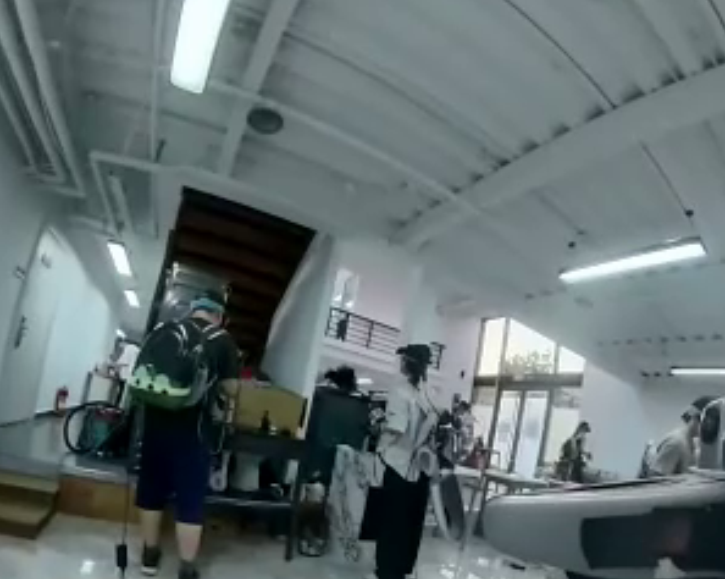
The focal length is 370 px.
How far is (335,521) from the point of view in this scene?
2.342 meters

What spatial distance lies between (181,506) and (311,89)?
2428 mm

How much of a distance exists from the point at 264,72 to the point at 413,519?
266.0 cm

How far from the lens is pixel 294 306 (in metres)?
3.911

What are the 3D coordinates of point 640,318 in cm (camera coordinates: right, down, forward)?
(335.5, 14.9, 402.7)

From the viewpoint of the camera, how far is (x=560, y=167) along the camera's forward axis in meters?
2.161

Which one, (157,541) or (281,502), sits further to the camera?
(281,502)

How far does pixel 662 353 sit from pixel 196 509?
5.835 metres

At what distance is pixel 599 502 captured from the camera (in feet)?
0.356

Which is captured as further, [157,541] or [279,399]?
[279,399]

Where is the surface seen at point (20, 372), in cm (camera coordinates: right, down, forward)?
(-350.1, 58.8, 289.8)

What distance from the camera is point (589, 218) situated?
277.7 centimetres

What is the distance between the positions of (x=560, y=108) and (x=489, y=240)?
157.2 centimetres

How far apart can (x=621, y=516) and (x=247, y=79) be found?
2.382 m

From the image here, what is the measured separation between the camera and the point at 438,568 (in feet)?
7.492

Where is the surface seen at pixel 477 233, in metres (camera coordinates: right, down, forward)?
(1.016, -0.525, 3.397)

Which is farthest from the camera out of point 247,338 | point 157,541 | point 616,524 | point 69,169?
point 247,338

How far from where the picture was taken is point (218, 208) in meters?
3.306

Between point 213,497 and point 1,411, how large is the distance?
255.2 cm

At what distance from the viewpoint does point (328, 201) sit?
3354 mm

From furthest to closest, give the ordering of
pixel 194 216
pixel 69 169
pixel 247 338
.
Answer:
pixel 247 338 > pixel 194 216 > pixel 69 169

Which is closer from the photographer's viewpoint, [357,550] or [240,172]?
[357,550]

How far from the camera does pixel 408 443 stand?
207.7 cm
